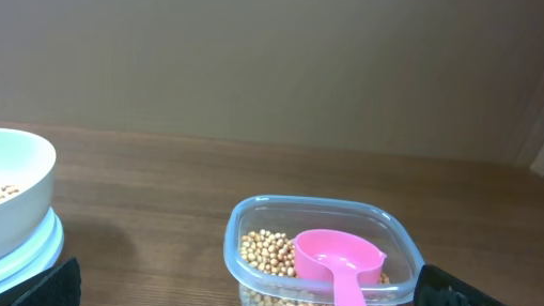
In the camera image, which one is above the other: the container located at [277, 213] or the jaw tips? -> the container located at [277, 213]
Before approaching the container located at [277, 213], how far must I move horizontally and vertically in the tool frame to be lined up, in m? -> right: 0.027 meters and down: 0.125 meters
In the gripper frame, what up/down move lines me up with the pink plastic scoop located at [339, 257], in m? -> down: 0.147 meters
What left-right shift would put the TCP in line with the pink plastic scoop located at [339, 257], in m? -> right: 0.082 meters
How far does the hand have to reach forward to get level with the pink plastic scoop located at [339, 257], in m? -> 0.178 meters
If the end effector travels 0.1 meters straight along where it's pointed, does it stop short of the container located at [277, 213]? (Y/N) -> Y
